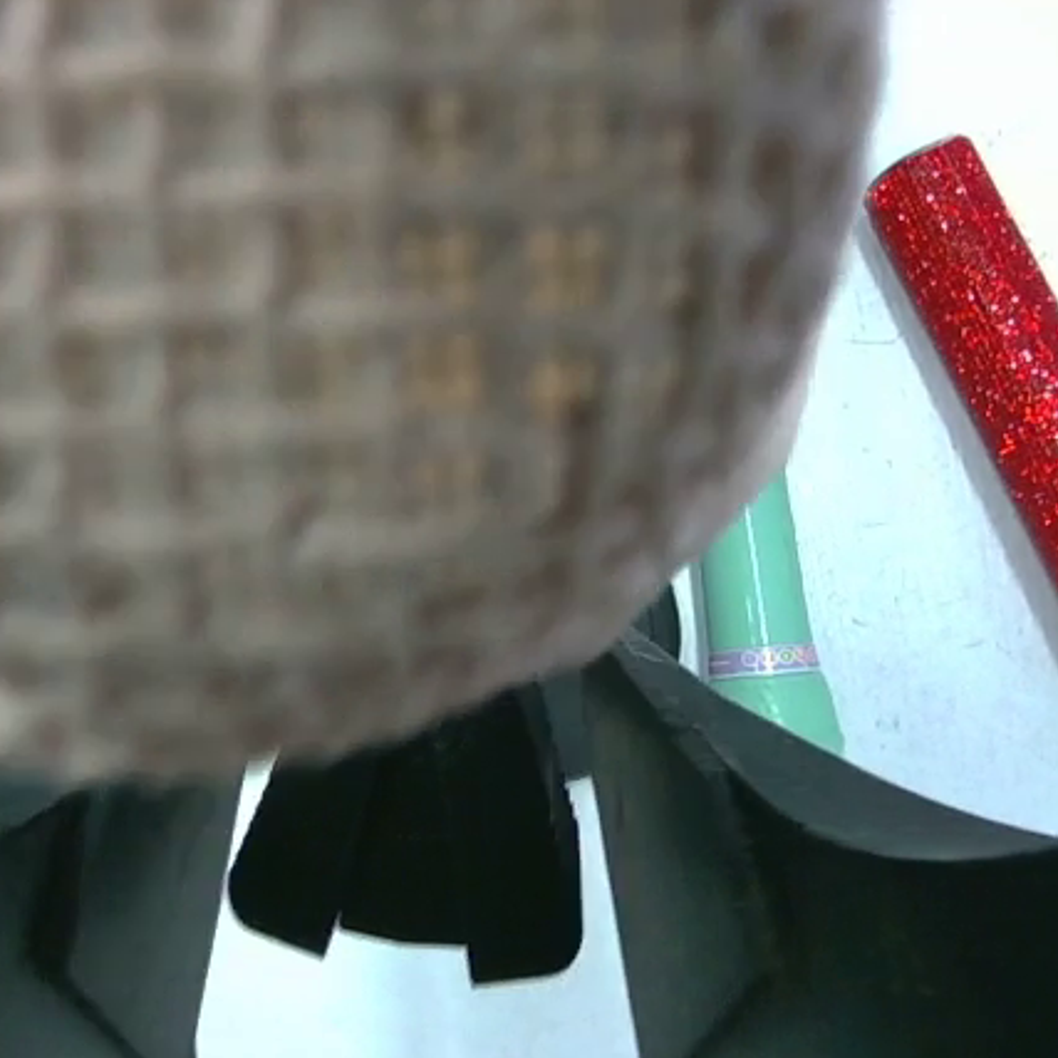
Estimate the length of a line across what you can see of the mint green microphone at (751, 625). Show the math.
Real span ≈ 3.3 cm
Edge pixels: (708, 635), (807, 614)
Span in pixels = √((807 − 708)² + (635 − 614)²) = 101 px
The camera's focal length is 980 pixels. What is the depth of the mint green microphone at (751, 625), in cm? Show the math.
Distance = focal length × real span / span in pixels = 980 × 3.3 / 101 = 32.0 cm
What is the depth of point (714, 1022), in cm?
8.4
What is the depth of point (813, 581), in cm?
35.5
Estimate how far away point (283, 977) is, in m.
0.378
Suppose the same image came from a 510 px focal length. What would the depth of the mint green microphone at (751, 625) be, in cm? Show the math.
Distance = focal length × real span / span in pixels = 510 × 3.3 / 101 = 16.7 cm
